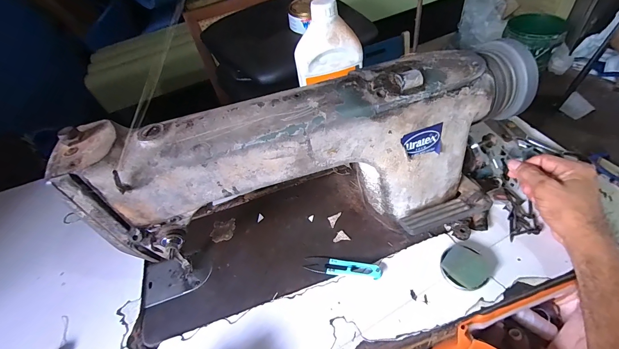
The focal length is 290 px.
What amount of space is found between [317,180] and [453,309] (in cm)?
27.6

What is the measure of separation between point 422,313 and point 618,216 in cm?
30.5

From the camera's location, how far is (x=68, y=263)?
460 mm

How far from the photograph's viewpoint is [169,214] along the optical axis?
0.967 ft

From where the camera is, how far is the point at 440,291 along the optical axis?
1.181ft

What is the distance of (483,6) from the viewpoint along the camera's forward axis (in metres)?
1.944

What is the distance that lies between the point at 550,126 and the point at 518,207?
1.552 m

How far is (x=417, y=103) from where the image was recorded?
0.952 feet

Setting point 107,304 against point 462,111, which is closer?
point 462,111

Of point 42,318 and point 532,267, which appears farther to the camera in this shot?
point 42,318

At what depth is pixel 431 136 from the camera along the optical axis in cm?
32.4

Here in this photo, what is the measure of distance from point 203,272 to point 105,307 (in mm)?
136

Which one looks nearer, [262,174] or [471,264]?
[262,174]

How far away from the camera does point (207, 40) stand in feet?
2.919

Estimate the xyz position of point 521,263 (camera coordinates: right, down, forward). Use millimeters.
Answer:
(265, 111, 366)

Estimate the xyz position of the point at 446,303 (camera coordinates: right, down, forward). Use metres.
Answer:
(0.163, 0.153, 0.350)

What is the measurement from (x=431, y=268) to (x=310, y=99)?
10.46 inches

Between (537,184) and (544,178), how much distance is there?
11mm

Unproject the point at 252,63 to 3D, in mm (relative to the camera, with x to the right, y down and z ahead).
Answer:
(-168, -325, 861)

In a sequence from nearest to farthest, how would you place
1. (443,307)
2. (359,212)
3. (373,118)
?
1. (373,118)
2. (443,307)
3. (359,212)

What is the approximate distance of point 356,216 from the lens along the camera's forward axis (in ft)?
1.495

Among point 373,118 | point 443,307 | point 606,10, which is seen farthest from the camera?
point 606,10

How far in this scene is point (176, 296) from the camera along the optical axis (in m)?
0.408
